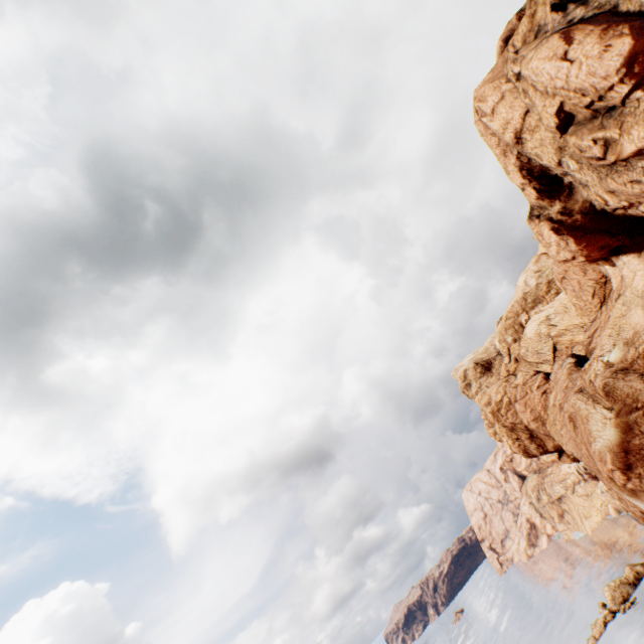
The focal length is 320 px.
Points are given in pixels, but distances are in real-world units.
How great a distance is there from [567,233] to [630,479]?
44.5 ft

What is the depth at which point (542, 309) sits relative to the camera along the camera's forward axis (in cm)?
5731

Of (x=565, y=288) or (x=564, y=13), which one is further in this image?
(x=565, y=288)

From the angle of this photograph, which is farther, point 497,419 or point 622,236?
point 497,419

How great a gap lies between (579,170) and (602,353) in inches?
371

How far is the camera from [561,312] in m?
52.2

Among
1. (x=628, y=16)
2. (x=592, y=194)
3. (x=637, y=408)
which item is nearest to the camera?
(x=628, y=16)

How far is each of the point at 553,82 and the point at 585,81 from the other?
975 millimetres

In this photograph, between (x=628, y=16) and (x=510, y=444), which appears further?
(x=510, y=444)

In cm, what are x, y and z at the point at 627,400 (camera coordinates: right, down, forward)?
(1541, 399, 1625)

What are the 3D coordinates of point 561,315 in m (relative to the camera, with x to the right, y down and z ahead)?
(38.73, -1.06, 51.97)

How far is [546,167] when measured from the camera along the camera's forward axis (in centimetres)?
1545

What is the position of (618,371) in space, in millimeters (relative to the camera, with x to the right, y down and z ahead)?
(14898, 2504, 16188)

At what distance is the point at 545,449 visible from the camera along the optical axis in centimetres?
5391

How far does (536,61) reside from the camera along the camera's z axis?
1062 cm

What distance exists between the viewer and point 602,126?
424 inches

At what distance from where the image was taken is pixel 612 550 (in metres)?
68.6

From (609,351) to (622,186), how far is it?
8.55 m

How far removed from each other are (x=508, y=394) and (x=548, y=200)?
49387 mm

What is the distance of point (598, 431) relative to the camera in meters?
17.7

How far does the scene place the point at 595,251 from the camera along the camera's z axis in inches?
600

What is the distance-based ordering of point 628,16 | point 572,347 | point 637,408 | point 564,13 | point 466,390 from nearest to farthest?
point 628,16, point 564,13, point 637,408, point 572,347, point 466,390

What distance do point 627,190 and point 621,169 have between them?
941 mm
